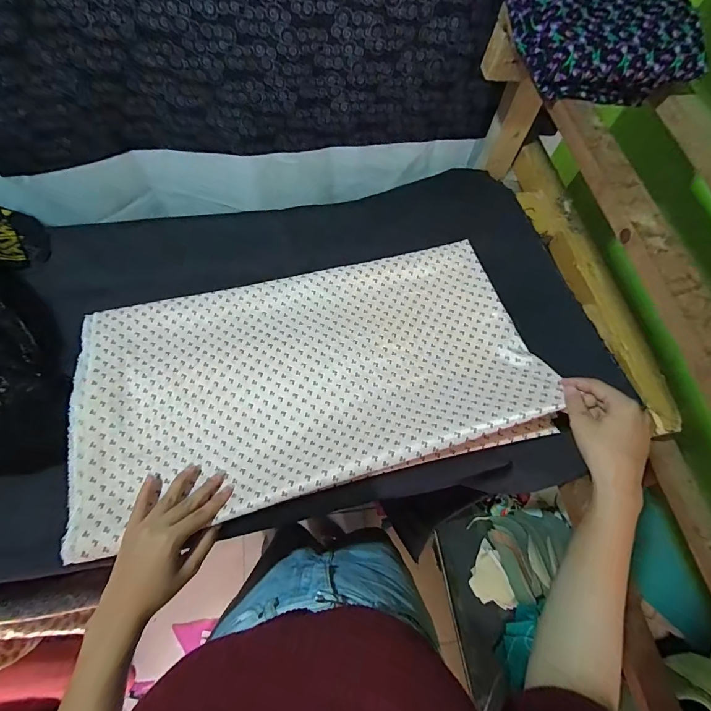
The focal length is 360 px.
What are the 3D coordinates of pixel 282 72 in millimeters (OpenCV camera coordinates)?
(-113, -441, 566)

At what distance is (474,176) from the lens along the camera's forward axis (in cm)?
67.4

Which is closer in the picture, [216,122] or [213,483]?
[213,483]

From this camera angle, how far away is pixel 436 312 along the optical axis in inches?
21.43

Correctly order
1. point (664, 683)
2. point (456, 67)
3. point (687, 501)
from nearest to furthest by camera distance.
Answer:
point (664, 683)
point (687, 501)
point (456, 67)

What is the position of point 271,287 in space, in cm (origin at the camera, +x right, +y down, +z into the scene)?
(-12.6, -10.2, 54.2)

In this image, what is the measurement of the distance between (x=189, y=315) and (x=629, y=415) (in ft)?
1.77

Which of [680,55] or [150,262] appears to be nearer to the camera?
[680,55]

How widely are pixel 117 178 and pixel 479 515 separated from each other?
0.94 meters

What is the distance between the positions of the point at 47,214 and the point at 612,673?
1.04 metres

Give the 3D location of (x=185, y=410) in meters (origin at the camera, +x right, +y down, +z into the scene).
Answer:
(-0.213, 0.070, 0.457)

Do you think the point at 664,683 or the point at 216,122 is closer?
the point at 664,683

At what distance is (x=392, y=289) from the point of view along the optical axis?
55.6 centimetres

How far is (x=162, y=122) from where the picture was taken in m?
0.61

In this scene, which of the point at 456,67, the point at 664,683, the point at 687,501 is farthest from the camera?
the point at 456,67

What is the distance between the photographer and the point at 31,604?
50.6 centimetres

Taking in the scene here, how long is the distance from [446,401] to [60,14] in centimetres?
71.6

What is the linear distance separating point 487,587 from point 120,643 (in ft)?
1.80

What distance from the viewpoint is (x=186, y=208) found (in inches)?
30.77

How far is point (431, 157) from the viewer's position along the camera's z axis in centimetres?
75.9

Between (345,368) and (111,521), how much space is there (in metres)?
0.31

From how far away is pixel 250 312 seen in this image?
0.53 metres

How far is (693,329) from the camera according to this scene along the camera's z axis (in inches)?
12.09
